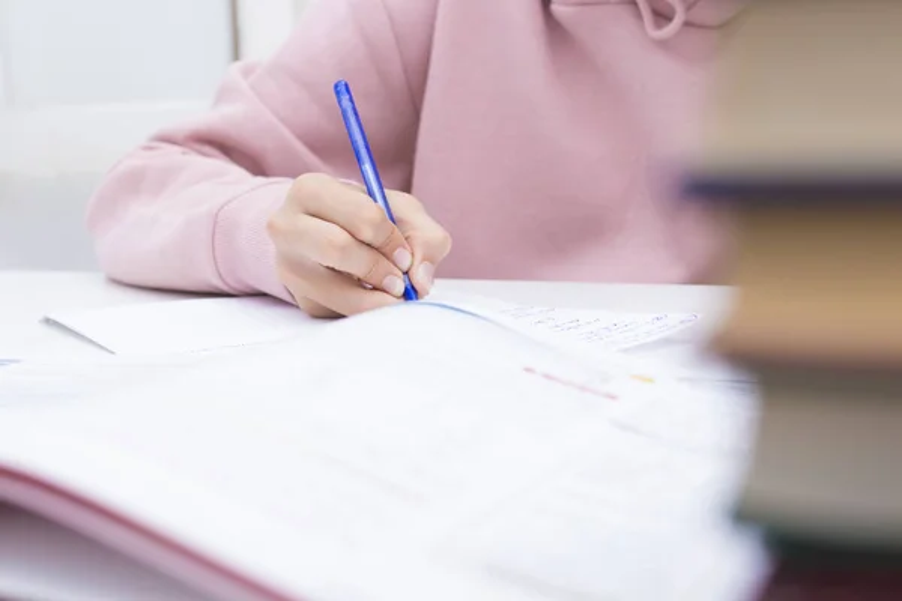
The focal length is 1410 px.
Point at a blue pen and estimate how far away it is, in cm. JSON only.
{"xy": [367, 161], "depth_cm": 80.4}
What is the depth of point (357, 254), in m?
0.753
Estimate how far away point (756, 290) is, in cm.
42.3
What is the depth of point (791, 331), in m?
0.419
